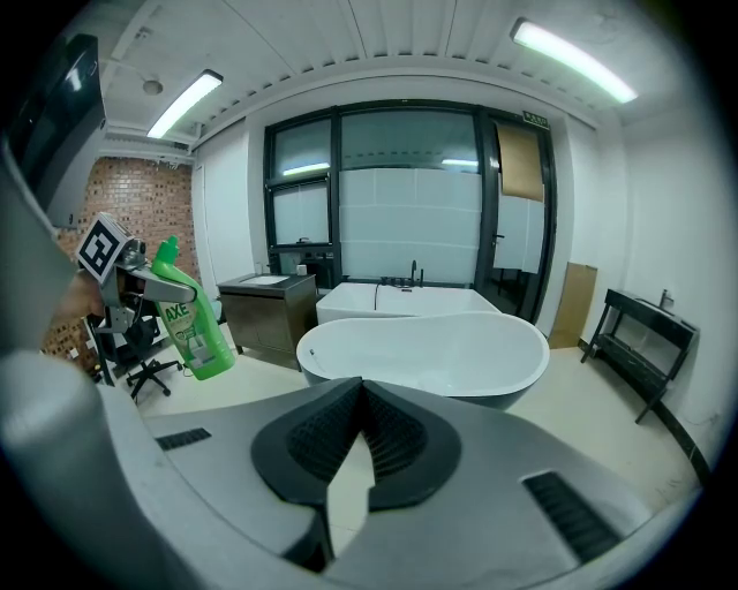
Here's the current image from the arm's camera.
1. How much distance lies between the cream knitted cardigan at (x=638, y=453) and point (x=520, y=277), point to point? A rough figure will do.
Not in the image
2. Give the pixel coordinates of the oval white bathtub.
(x=427, y=347)
